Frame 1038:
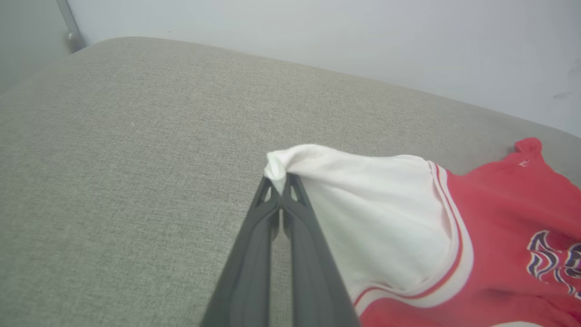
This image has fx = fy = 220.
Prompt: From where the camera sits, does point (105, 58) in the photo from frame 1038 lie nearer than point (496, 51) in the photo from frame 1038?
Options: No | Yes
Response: Yes

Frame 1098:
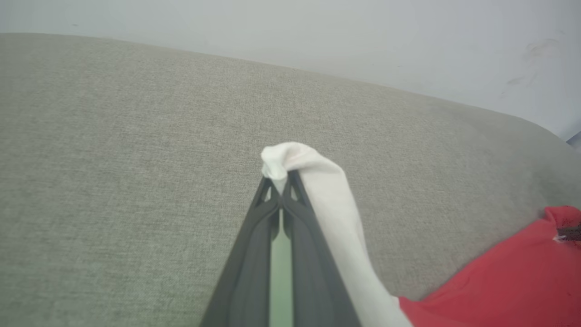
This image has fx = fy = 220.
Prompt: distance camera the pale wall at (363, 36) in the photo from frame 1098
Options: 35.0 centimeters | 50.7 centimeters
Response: 50.7 centimeters

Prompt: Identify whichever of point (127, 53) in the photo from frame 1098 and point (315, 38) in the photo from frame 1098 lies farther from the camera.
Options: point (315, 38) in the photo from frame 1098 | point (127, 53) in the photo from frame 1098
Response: point (315, 38) in the photo from frame 1098

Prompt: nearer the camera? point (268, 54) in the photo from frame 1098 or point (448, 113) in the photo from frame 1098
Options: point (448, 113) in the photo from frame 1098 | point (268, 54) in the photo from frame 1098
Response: point (448, 113) in the photo from frame 1098

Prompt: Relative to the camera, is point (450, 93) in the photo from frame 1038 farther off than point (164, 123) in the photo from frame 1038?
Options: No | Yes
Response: Yes

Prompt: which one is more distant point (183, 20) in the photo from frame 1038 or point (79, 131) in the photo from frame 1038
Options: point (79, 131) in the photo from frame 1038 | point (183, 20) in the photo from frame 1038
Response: point (183, 20) in the photo from frame 1038

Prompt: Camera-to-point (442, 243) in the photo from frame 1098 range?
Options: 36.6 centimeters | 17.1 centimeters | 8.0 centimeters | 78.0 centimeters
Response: 17.1 centimeters

